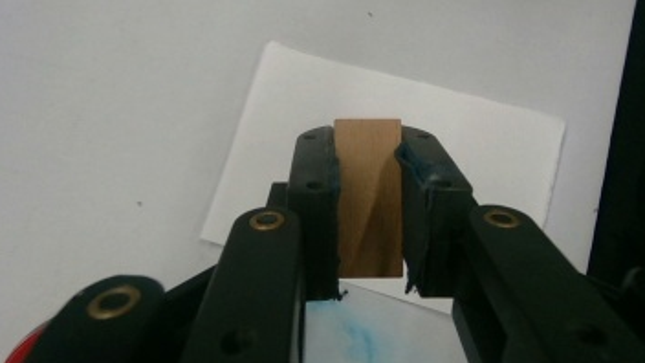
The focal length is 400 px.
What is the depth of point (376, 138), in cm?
9.8
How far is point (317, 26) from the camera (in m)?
0.206
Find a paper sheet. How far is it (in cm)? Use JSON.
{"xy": [321, 105], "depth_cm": 19.8}
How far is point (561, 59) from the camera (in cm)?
19.3
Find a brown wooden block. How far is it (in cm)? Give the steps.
Location: (369, 195)
Opposite edges: (368, 120), (368, 275)
Size in pixels = 275 − 120 = 155 px
True size ≈ 3.9 cm
Depth = focal length × true size ÷ size in pixels = 400 × 3.9 ÷ 155 = 10.1 cm
